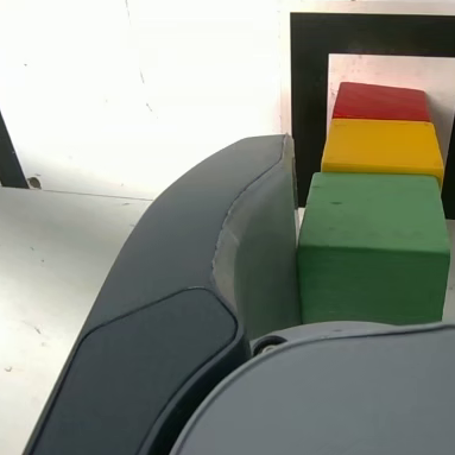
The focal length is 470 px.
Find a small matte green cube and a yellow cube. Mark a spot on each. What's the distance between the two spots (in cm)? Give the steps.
Small matte green cube: at (381, 256), depth ≈ 11.9 cm
Yellow cube: at (377, 146), depth ≈ 16.5 cm
Gap across the image ≈ 3.3 cm
Depth gap = 16.5 - 11.9 = 4.6 cm
Total distance = √(gap across the image² + depth gap²) = √(3.3² + 4.6²) = 5.7 cm
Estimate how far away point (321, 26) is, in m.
0.212
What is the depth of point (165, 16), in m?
0.222
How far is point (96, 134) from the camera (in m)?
0.264
